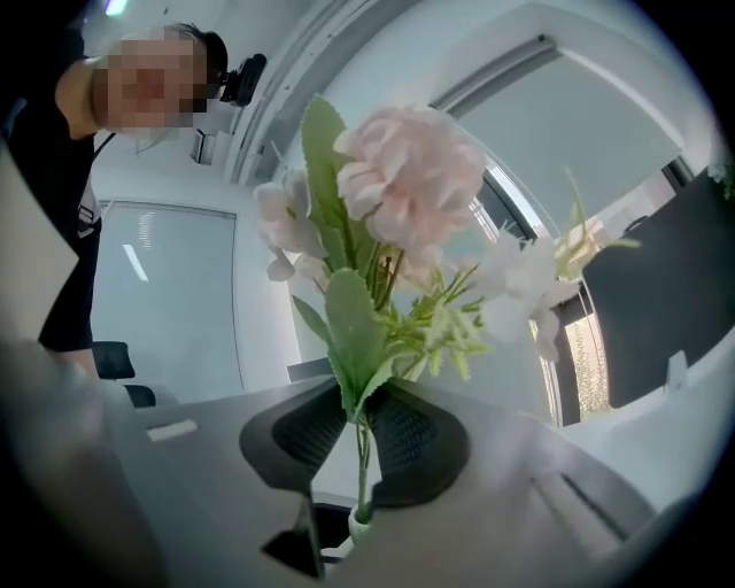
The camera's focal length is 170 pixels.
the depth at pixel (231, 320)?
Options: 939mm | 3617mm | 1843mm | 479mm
939mm
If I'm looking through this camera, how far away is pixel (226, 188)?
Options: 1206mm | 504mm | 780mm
1206mm
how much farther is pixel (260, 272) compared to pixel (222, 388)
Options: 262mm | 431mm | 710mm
431mm
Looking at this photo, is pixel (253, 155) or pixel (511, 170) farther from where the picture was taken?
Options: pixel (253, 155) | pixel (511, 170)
pixel (253, 155)
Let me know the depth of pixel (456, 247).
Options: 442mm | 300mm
442mm
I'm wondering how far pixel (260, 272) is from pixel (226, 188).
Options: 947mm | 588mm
947mm
